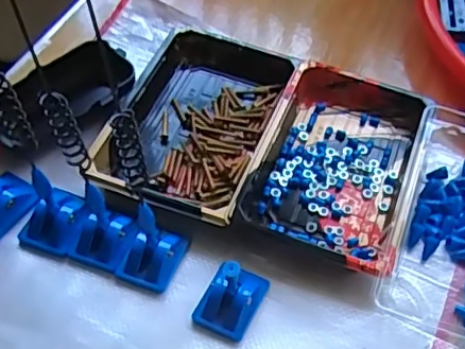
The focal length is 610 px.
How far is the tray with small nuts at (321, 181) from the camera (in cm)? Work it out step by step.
Edge pixels: (369, 80), (315, 247)
Physical span ≈ 12.5 cm
Span in pixels = √((369 - 315)² + (247 - 80)²) = 176 px
Distance = focal length × physical span / span in pixels = 610 × 12.5 / 176 = 43.3 cm
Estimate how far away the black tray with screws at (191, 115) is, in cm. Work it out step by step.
Edge pixels: (237, 42), (155, 205)
Physical span ≈ 13.4 cm
Span in pixels = √((237 - 155)² + (205 - 42)²) = 182 px
Distance = focal length × physical span / span in pixels = 610 × 13.4 / 182 = 44.9 cm
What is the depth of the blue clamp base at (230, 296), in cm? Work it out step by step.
Edge pixels: (248, 271), (214, 333)
Physical span ≈ 4.3 cm
Span in pixels = √((248 - 214)² + (333 - 271)²) = 71 px
Distance = focal length × physical span / span in pixels = 610 × 4.3 / 71 = 36.9 cm
